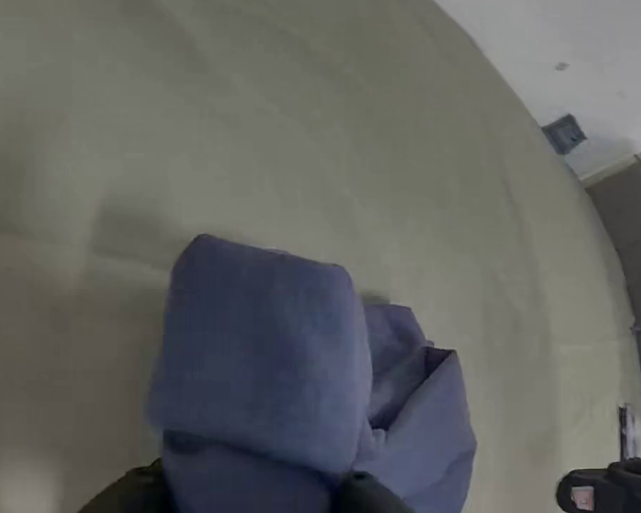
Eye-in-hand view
I want to know how far the spot at <478, 336> is from the camera. ~12.8 inches
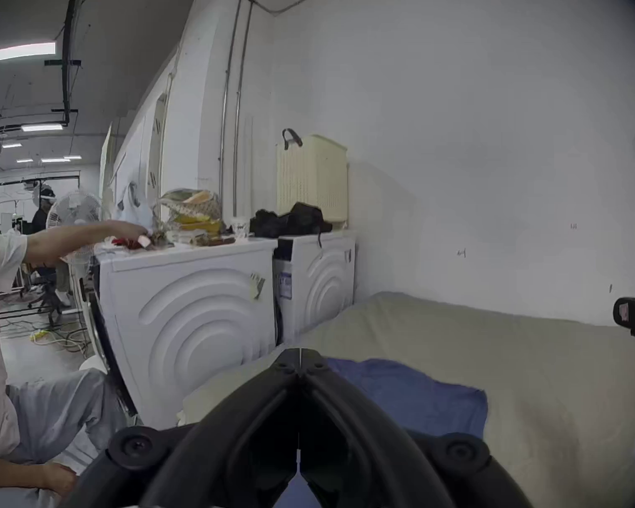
I want to know how far the spot at <248, 108> is from the camera. ~63.4 inches
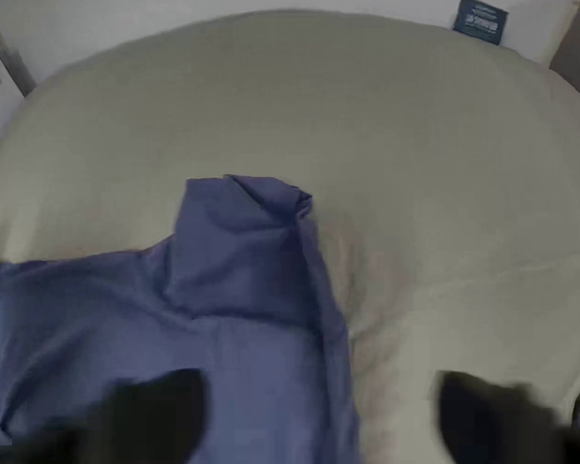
I want to know how far the spot at <299, 427> is from the camera. ~6.5 inches
